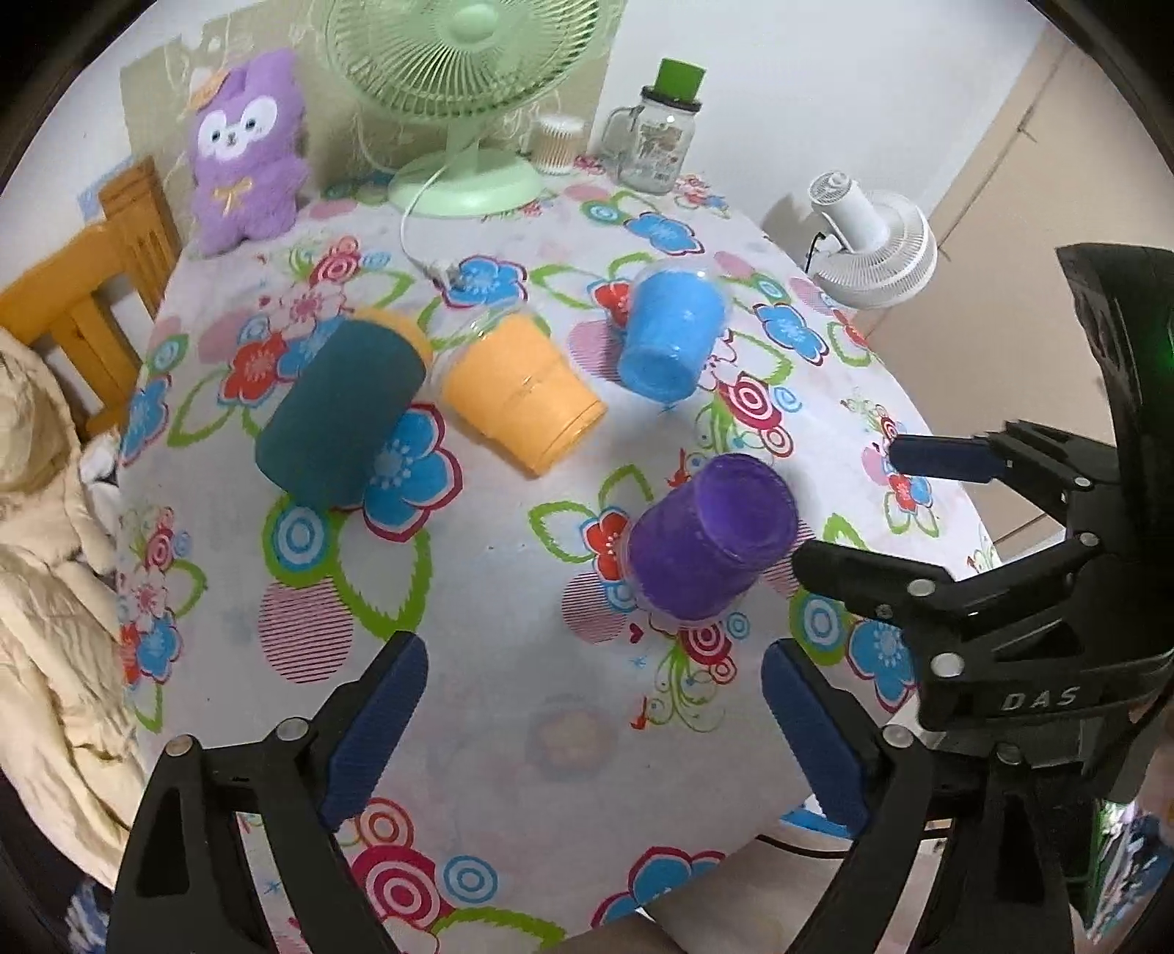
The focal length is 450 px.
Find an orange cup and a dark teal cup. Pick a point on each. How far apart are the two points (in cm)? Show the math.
Orange cup: at (518, 393), depth ≈ 21.6 cm
Dark teal cup: at (338, 415), depth ≈ 19.8 cm
Gap across the image ≈ 9.1 cm
Depth gap = 21.6 - 19.8 = 1.8 cm
Total distance = √(gap across the image² + depth gap²) = √(9.1² + 1.8²) = 9.3 cm
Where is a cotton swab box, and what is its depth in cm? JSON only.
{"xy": [560, 144], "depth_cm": 40.8}
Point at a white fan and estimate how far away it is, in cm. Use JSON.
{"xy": [874, 243], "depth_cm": 60.2}
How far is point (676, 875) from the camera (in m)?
0.18
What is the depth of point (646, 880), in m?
0.17
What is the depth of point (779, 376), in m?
0.35
